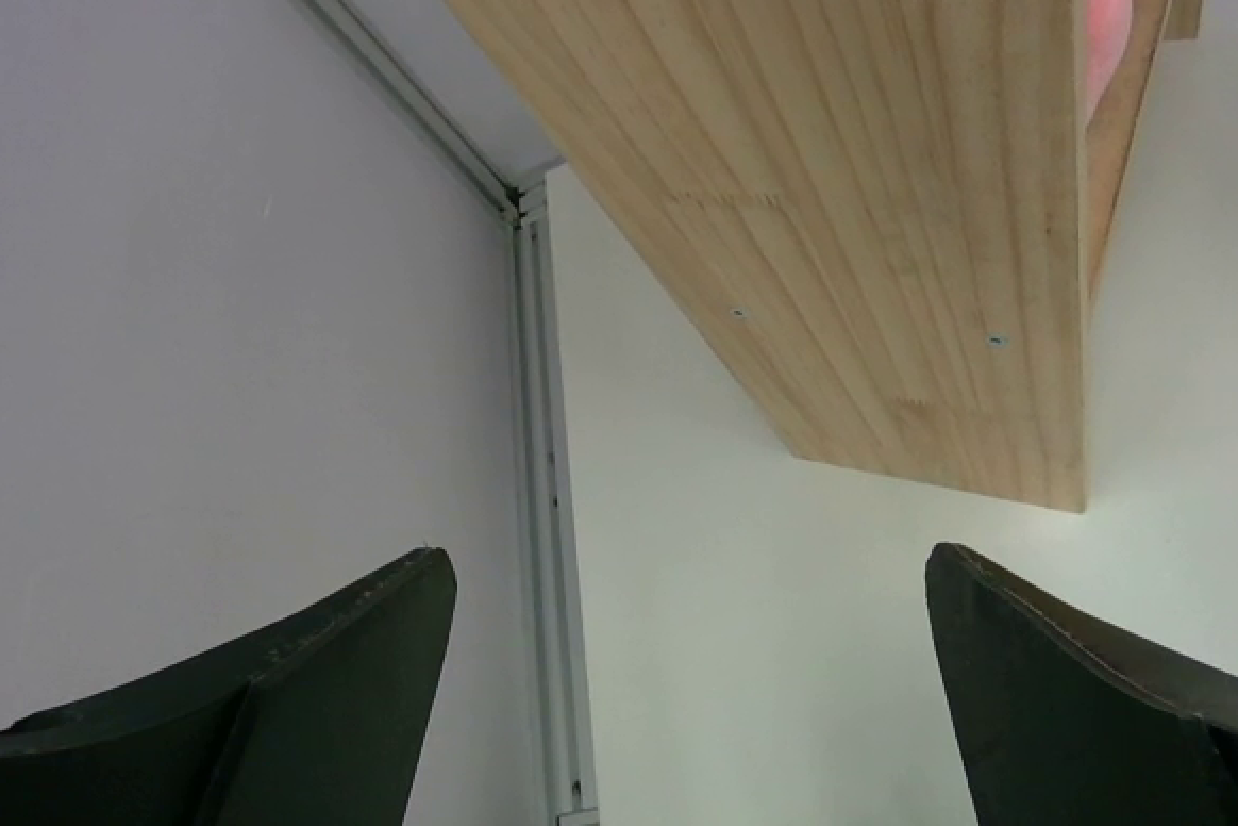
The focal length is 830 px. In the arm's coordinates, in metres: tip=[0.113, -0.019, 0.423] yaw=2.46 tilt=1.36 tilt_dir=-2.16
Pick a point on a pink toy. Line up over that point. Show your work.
Pink toy: at (1111, 35)
Spot straight below the gripper: (981, 787)
Gap right in the image ≈ 0.121 m
Gap up in the image ≈ 0.238 m
Image right, in the arm's axes = (cos(yaw), sin(yaw)) = (cos(2.46), sin(2.46)) = (-0.777, 0.630)
Image up, in the arm's axes = (-sin(yaw), cos(yaw)) = (-0.630, -0.777)
Move = gap right × image right + gap up × image up = 0.121 × (-0.777, 0.630) + 0.238 × (-0.630, -0.777) = (-0.244, -0.109) m
New position = tip + move = (0.113, -0.019) + (-0.244, -0.109) = (-0.131, -0.128) m
Distance to move = √((-0.244)² + (-0.109)²) = 0.267 m
Lined up already (within 0.02 m)? 0.267 ≥ 0.02, so no
